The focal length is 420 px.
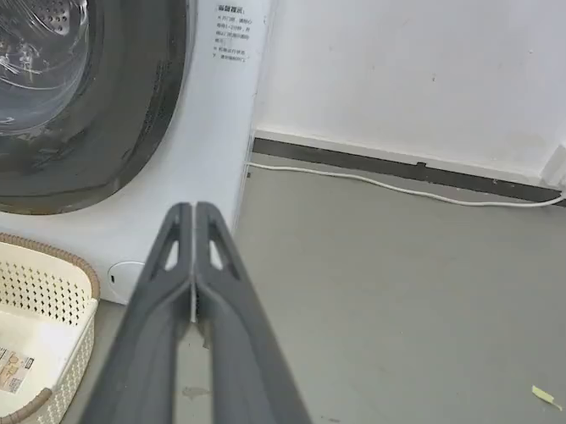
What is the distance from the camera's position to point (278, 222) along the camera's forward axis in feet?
2.906

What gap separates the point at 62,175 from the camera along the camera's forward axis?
15.89 inches

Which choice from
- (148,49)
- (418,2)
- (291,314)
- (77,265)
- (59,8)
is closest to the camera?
(148,49)

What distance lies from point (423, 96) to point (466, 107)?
90 millimetres

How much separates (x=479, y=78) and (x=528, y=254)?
0.365 meters

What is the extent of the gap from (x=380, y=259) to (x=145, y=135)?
0.608 metres

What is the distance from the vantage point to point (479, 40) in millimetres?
860

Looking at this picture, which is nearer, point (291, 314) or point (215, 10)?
point (215, 10)

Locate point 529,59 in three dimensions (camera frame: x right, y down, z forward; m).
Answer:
(0.457, -0.291, 0.883)

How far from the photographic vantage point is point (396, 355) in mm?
713

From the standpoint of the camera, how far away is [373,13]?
0.828 metres

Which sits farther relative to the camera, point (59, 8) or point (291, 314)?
point (291, 314)

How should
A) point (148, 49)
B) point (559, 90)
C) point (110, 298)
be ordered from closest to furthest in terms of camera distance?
point (148, 49)
point (110, 298)
point (559, 90)

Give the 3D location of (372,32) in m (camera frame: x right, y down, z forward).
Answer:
(0.170, -0.351, 0.851)

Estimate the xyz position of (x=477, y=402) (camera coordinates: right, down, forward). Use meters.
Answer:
(0.274, 0.275, 0.685)

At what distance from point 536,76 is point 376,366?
25.26 inches

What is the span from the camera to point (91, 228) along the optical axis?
51.2 cm

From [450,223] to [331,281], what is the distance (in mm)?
336

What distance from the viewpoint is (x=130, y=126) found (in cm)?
35.7

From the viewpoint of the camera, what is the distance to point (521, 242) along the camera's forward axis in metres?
0.980

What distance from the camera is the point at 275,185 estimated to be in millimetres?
971

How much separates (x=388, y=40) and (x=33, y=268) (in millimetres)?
768

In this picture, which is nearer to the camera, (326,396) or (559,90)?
(326,396)
